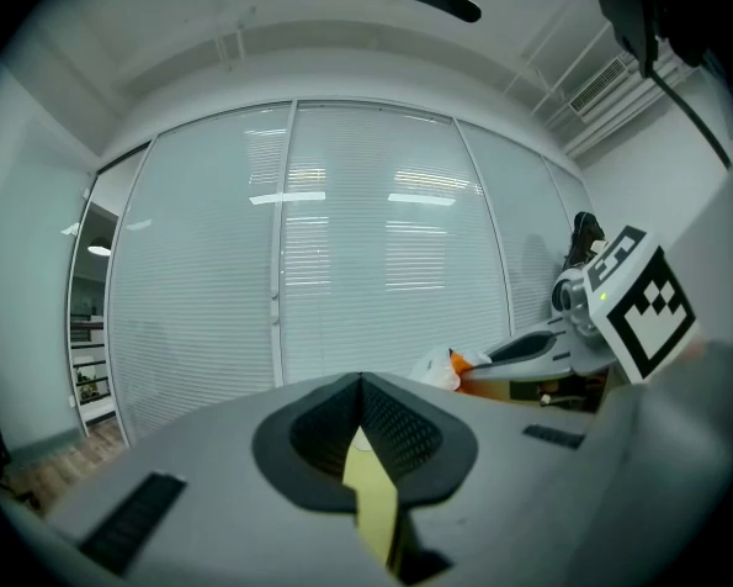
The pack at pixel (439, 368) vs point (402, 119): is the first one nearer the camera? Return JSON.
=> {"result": true}
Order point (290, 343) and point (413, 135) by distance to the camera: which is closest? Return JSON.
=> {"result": "point (290, 343)"}
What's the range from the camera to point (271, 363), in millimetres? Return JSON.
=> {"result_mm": 613}
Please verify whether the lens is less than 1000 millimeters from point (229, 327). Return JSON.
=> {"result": true}
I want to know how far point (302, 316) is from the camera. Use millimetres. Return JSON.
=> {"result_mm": 648}
